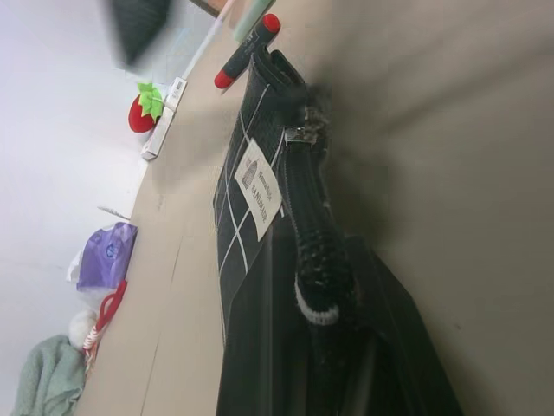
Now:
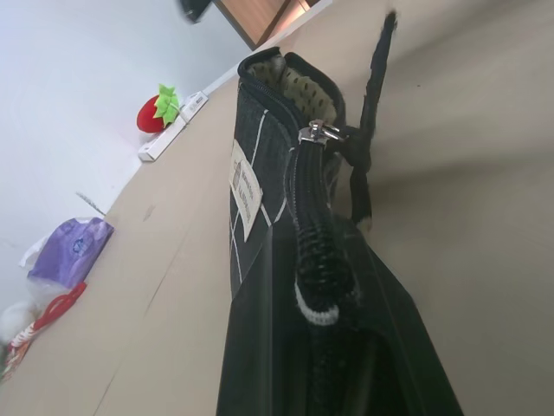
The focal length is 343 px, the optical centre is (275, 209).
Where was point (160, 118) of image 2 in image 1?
[148, 115]
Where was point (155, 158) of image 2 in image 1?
[156, 153]
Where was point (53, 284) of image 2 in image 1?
[100, 289]
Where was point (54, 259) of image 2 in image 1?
[94, 268]
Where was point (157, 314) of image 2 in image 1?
[184, 284]
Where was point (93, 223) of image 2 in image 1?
[117, 227]
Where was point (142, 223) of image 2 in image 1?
[157, 214]
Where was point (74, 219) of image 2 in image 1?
[100, 229]
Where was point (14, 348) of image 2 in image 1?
[87, 350]
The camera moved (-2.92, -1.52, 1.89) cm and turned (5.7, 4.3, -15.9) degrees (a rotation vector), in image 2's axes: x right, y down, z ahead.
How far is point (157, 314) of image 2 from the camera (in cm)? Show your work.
Match in image 1: (184, 284)
Lens distortion: small
With the camera's turn undone = (184, 284) rotated by (-5.7, -4.3, 15.9) degrees = (131, 289)
Parallax in x = 131 - 157 = -26 px
Pixels from centre = 131 - 275 = -144 px
Depth = (focal length * move right - pixels from centre * move ahead) / parallax = (343 * (-2.92) - (-144) * 1.89) / (-26) = (-1001.56 - (-272.16)) / (-26) = -729.4 / (-26) = 28.1 cm
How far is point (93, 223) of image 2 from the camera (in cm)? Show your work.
Match in image 1: (117, 227)
Lens distortion: small
With the camera's turn undone = (117, 227) rotated by (-5.7, -4.3, 15.9) degrees = (81, 213)
Parallax in x = 81 - 93 = -12 px
Pixels from centre = 81 - 275 = -194 px
Depth = (focal length * move right - pixels from centre * move ahead) / parallax = (343 * (-2.92) - (-194) * 1.89) / (-12) = (-1001.56 - (-366.66)) / (-12) = -634.9 / (-12) = 52.9 cm
